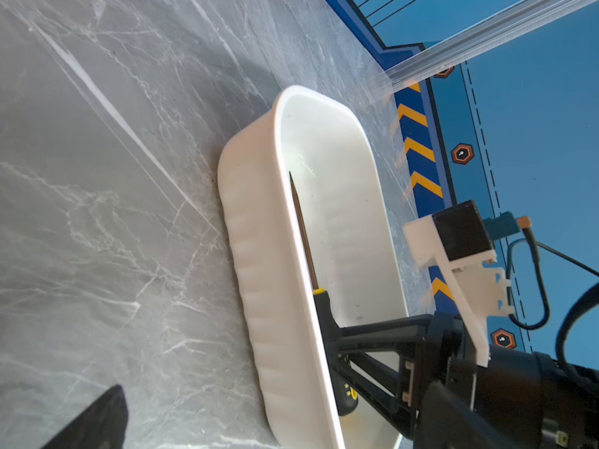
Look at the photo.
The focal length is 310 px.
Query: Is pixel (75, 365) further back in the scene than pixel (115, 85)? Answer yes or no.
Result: no
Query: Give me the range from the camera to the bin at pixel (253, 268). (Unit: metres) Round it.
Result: 0.19 metres
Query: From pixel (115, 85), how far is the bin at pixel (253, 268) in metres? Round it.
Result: 0.12 metres
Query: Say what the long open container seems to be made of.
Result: White plastic
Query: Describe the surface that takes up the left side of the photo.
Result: It is a grey surface with white, marble-like veins.
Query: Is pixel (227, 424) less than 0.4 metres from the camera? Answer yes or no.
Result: yes
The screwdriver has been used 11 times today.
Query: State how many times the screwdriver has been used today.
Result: 11 times
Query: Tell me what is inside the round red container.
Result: The container is not round and red but long and white, and it holds a screwdriver with a black and yellow handle.
